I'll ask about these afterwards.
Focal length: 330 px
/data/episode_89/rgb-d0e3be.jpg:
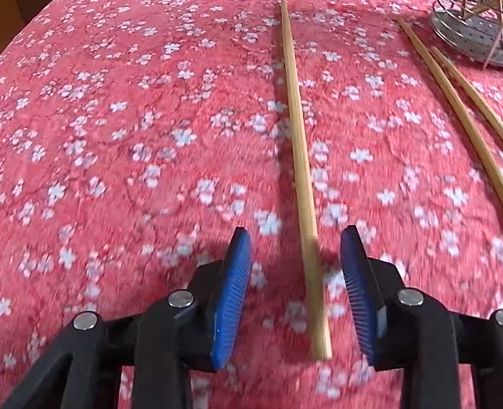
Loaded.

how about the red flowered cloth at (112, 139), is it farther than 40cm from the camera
no
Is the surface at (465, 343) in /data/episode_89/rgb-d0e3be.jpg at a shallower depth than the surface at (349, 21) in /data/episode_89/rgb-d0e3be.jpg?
yes
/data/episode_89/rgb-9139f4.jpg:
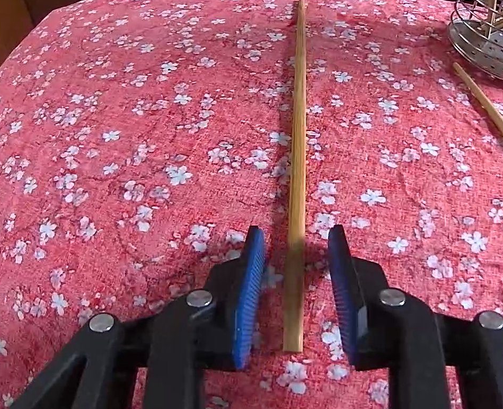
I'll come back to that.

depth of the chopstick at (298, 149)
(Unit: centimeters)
15.1
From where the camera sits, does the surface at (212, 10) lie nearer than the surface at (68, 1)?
yes
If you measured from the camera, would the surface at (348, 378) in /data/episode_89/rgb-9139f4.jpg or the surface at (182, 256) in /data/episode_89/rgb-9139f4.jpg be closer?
surface at (348, 378) in /data/episode_89/rgb-9139f4.jpg
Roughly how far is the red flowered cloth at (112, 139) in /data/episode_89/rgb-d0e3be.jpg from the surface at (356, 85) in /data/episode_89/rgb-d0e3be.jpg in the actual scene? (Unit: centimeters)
14.4
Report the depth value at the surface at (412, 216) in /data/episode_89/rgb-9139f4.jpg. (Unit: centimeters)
13.0
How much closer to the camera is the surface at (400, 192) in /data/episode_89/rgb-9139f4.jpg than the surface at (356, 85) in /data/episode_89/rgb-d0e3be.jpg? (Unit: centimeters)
4.2
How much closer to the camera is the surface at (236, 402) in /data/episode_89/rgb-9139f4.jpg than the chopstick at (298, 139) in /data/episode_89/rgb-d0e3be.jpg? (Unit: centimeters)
5.4
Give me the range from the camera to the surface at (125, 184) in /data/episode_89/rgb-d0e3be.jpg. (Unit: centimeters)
14.8
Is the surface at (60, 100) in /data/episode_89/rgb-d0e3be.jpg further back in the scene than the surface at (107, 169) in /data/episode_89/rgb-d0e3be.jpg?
yes
